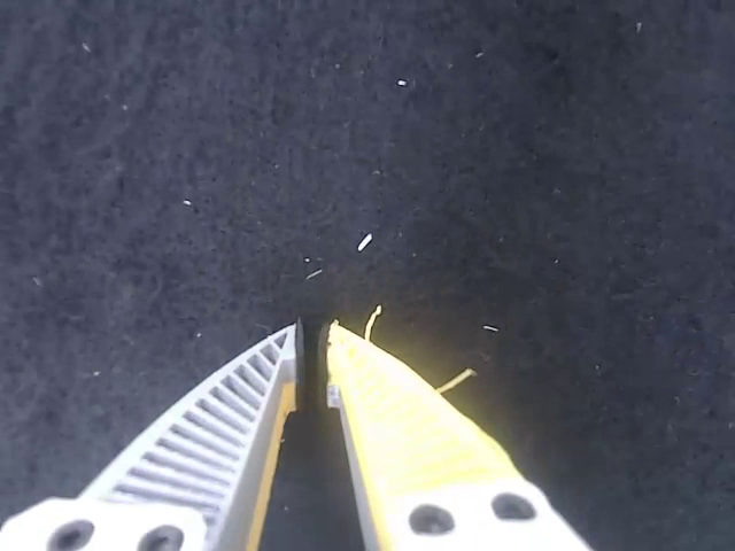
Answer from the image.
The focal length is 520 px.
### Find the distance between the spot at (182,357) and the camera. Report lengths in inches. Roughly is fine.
5 inches, roughly.

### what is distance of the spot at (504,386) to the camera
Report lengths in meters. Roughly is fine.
Looks like 0.15 meters.

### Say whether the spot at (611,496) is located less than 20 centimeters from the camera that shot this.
Yes.

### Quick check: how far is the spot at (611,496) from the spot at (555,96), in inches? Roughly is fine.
I'd say 5 inches.

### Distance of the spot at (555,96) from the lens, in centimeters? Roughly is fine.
The depth is 14 centimeters.

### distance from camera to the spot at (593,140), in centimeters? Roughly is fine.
Depth: 15 centimeters.

